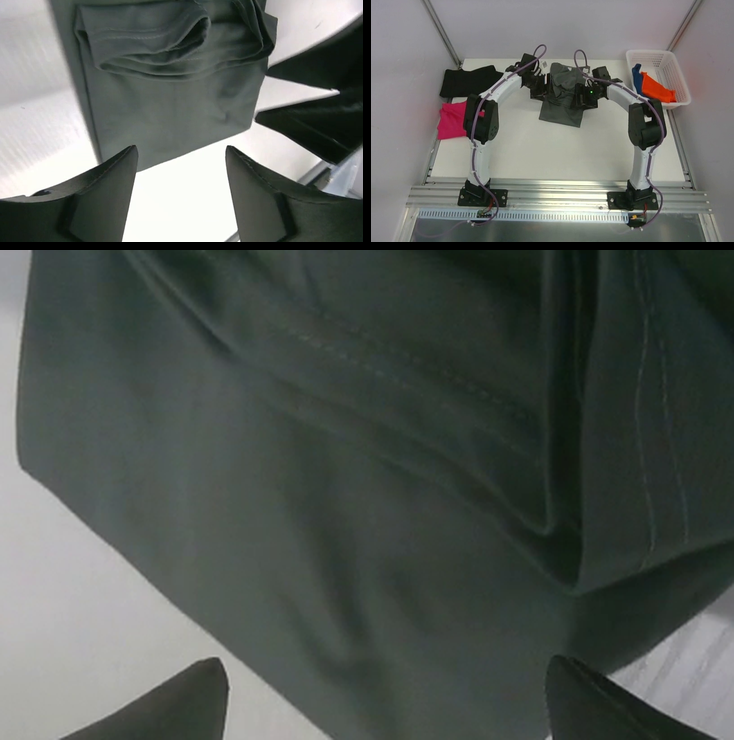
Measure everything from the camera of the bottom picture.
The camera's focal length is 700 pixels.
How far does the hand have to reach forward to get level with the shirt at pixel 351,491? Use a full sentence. In the pointing direction, the distance still to close between the jaws and the shirt at pixel 351,491 is 66 mm.
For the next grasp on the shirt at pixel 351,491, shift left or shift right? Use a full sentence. In this image, the shirt at pixel 351,491 sits on the gripper's left.
